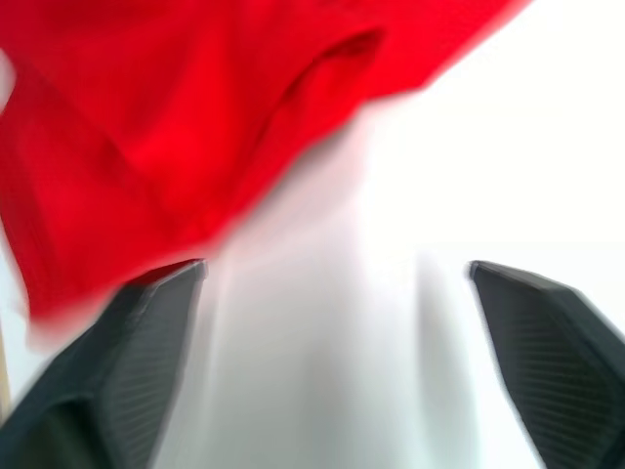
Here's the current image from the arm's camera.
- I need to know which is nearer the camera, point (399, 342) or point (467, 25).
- Point (399, 342)
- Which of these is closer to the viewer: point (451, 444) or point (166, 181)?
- Point (451, 444)
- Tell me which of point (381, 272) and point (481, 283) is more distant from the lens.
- Point (381, 272)
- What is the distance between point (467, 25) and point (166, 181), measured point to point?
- 14.2 cm
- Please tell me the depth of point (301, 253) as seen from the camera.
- 13.9 cm
